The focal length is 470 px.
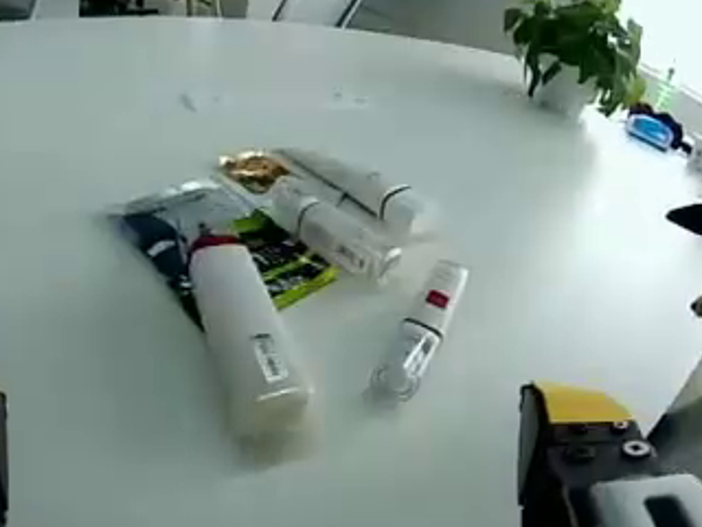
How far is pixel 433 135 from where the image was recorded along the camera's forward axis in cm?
65.6

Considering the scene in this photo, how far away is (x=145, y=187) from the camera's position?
38.3 centimetres

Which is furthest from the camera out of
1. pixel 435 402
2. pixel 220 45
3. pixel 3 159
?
pixel 220 45

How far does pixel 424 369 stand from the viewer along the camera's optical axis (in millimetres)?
283

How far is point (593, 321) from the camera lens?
0.389 metres

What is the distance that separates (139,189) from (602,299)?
0.459 m

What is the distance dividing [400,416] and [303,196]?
0.200m

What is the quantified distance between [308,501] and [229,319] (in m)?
0.109

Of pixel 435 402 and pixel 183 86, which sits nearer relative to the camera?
pixel 435 402

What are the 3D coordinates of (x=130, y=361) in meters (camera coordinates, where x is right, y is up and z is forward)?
(-0.125, -0.062, 0.246)

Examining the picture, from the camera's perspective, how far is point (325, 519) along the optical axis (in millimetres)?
209

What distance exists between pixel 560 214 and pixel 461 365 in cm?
32.9

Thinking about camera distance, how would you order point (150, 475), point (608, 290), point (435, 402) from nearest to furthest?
point (150, 475), point (435, 402), point (608, 290)

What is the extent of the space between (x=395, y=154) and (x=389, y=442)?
39.2 centimetres

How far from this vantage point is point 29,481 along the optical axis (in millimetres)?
169

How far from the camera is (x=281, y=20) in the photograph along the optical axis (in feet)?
3.950

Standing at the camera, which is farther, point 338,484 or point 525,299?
point 525,299

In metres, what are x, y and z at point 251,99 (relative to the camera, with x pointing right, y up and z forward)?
(-0.136, 0.227, 0.606)

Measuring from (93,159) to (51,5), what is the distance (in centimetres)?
202.7

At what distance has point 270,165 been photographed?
46.4 cm

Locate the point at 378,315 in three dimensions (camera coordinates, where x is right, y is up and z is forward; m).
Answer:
(0.020, -0.038, 0.336)

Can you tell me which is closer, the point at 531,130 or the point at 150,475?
the point at 150,475

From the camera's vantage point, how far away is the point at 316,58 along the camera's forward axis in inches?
33.97
